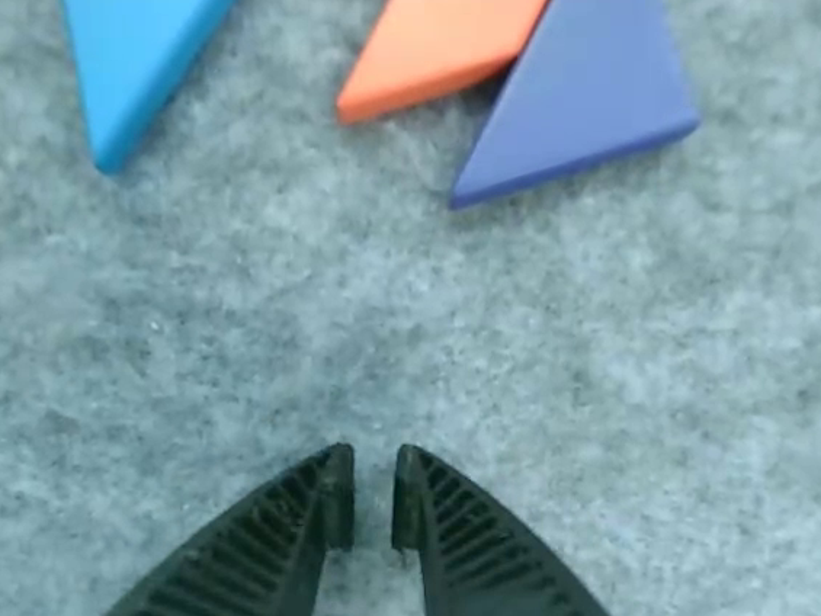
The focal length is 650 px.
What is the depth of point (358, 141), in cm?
12.3
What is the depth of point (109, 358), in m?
0.123
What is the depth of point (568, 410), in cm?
12.1
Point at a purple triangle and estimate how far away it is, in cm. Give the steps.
Location: (589, 93)
Edges: (534, 32), (579, 171)
Apparent span = √((579 - 534)² + (171 - 32)²) = 146 px
Physical span ≈ 2.5 cm
Depth = focal length × physical span / apparent span = 650 × 2.5 / 146 = 11.1 cm
